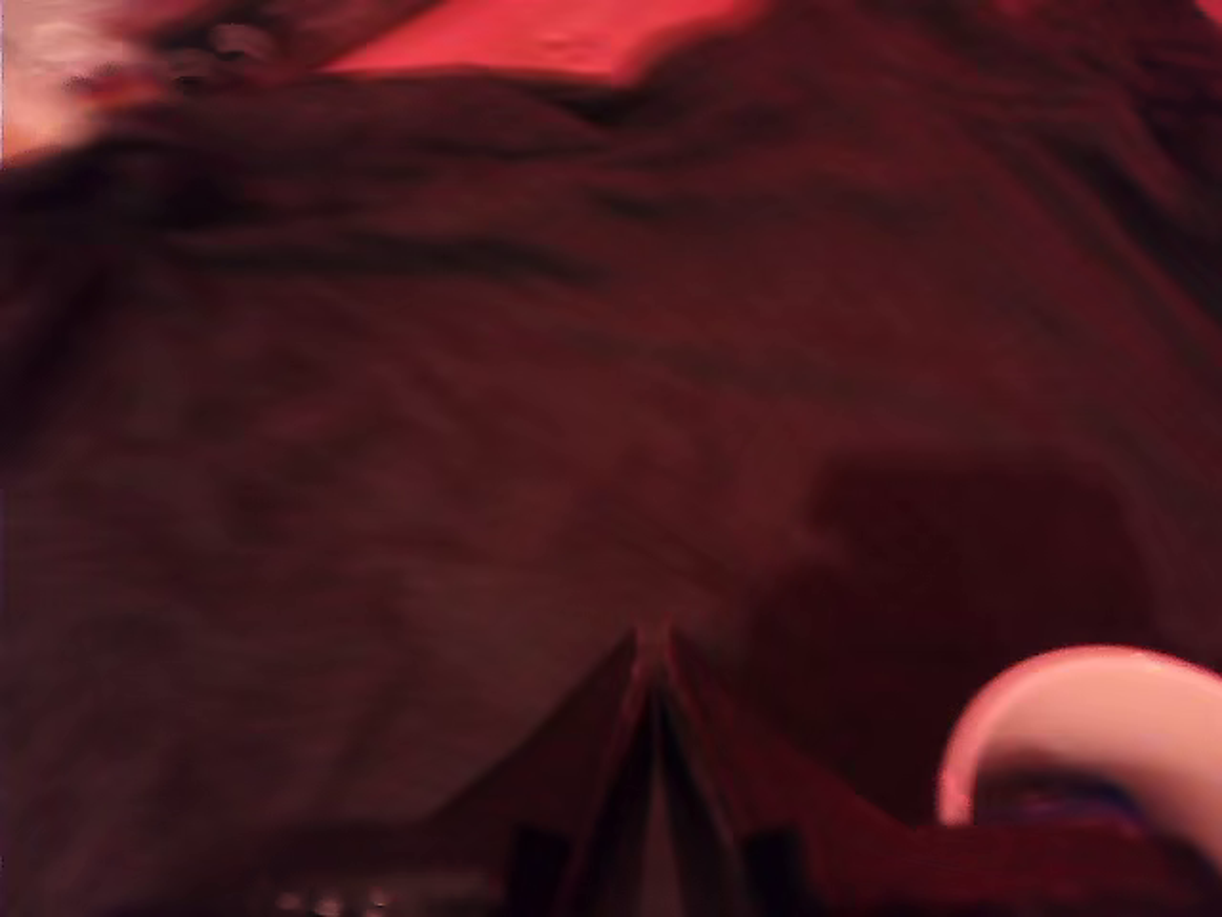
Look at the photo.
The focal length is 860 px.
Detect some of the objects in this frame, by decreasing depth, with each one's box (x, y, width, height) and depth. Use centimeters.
dark cloth: [0, 0, 1222, 917], 31.9 cm
white cup: [938, 646, 284, 225], 18.6 cm

